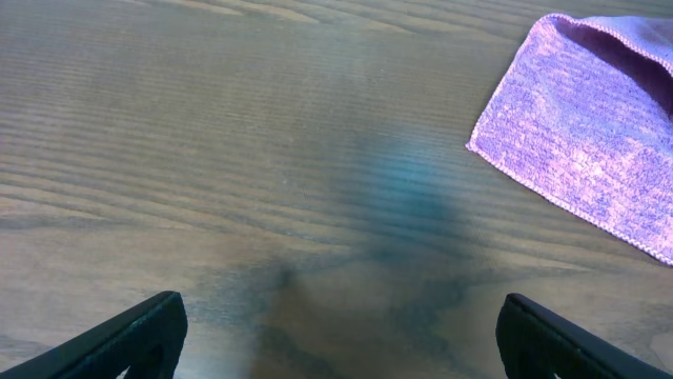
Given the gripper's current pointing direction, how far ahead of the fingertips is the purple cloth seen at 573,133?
Counting only the direction the gripper points, the purple cloth seen at 573,133 is ahead of the jaw tips by 150 mm.
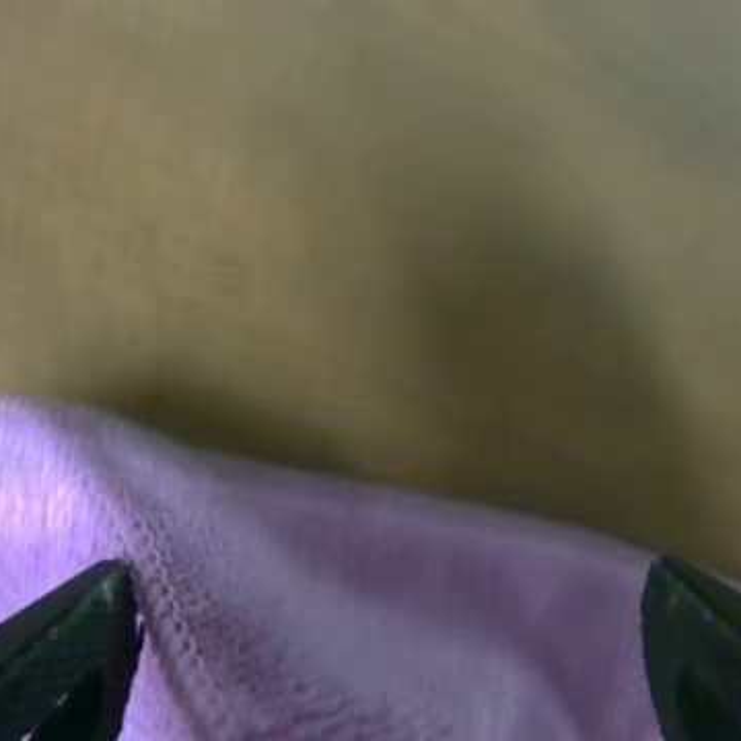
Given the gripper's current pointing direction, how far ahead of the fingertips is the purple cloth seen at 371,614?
Counting only the direction the gripper points, the purple cloth seen at 371,614 is ahead of the jaw tips by 40 mm.
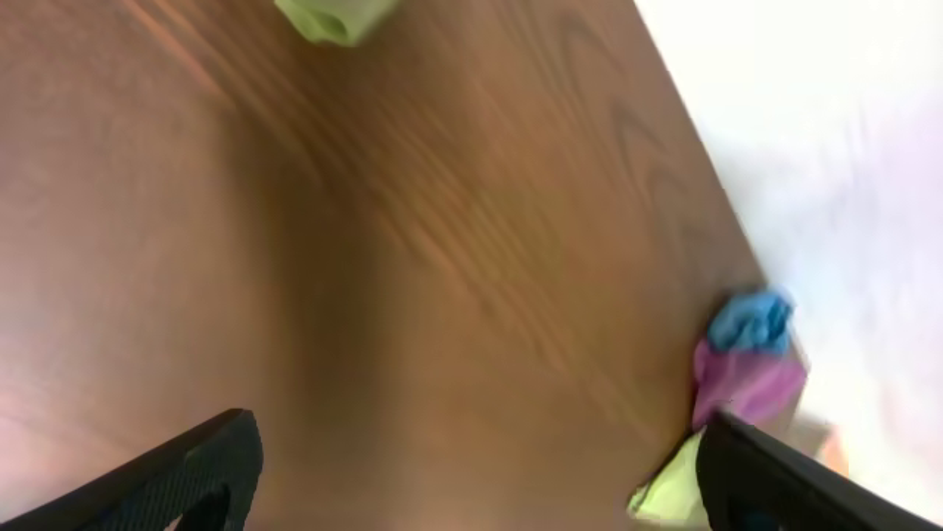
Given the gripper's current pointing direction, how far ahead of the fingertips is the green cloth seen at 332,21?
Counting only the direction the gripper points, the green cloth seen at 332,21 is ahead of the jaw tips by 232 mm.
